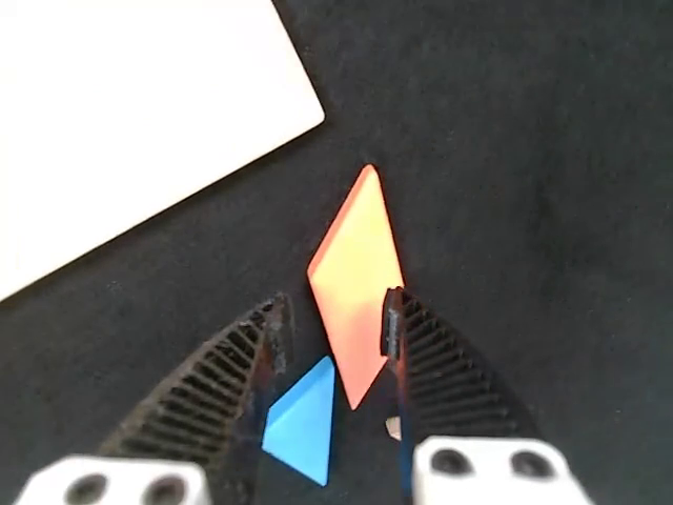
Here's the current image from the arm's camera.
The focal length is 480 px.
Depth estimate for the small blue triangle at pixel [303, 419], please. Don't use digits.
fifteen centimetres

From the camera's viewpoint, is the spot at [183, 211] closer in than the spot at [304, 355]?
yep

Estimate how far from the lens the spot at [154, 56] is. Don't use digits.
twelve centimetres

